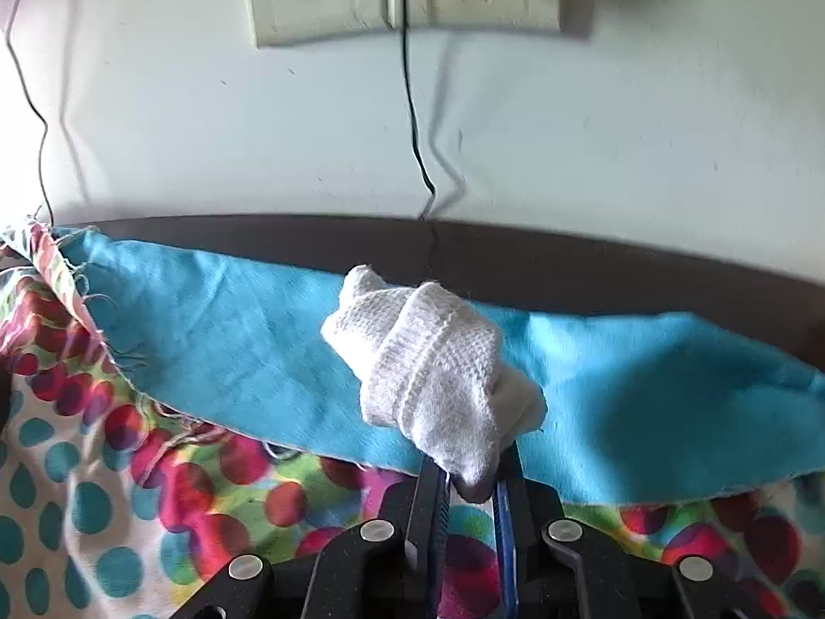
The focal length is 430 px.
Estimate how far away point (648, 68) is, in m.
0.196
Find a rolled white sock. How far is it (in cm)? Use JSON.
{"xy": [431, 368], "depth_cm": 9.3}
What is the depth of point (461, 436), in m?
0.092
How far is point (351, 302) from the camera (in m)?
0.109
